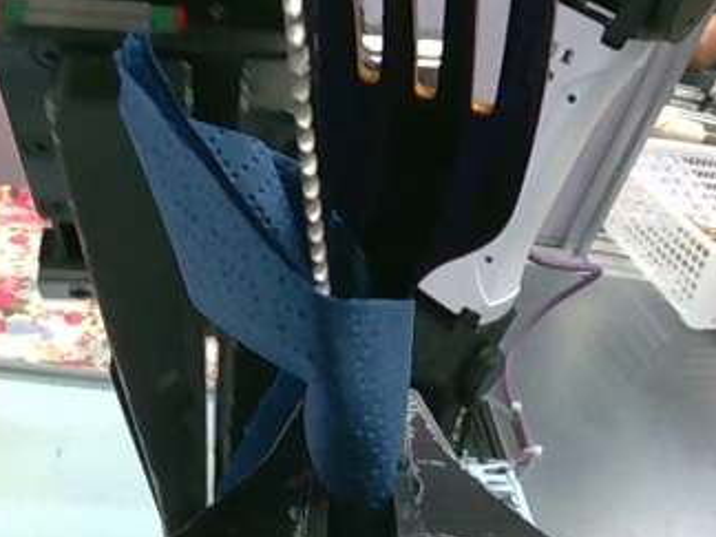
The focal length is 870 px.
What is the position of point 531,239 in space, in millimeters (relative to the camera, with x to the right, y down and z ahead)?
(108, -17, 536)

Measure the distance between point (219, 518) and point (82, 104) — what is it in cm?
8.0

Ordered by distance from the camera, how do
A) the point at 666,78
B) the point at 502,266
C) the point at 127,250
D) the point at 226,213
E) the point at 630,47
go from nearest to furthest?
the point at 226,213 → the point at 127,250 → the point at 630,47 → the point at 502,266 → the point at 666,78

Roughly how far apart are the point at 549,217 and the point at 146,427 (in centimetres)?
82.3

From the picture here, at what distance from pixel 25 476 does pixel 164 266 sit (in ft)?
1.462

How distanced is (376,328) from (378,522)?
0.084 ft

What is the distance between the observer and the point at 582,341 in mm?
826

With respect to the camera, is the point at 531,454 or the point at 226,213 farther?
the point at 531,454

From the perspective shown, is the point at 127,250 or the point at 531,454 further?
the point at 531,454

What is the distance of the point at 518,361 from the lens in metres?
0.775

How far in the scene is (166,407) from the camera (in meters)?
0.168

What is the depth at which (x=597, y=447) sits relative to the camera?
27.90 inches

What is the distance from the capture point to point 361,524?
10.3 cm

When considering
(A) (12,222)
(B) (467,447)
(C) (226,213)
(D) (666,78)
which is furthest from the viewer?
(D) (666,78)

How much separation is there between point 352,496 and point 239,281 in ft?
0.094

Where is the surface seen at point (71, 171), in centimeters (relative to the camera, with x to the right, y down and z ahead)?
(-4.8, -1.6, 14.8)

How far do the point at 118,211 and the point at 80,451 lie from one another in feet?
1.516

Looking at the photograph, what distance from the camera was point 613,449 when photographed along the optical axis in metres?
0.711

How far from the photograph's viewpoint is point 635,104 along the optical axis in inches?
34.25

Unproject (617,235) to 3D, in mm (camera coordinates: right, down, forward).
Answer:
(302, -38, 999)

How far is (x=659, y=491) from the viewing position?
0.686m

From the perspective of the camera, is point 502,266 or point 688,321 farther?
point 688,321

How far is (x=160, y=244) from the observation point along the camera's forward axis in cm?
15.7
